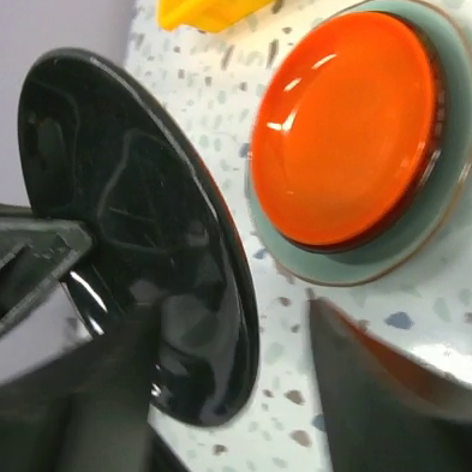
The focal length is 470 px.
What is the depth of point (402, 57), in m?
0.271
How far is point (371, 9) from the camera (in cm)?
31.3
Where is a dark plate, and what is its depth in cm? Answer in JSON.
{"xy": [109, 165], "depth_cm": 17.9}
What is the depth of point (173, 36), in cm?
58.3
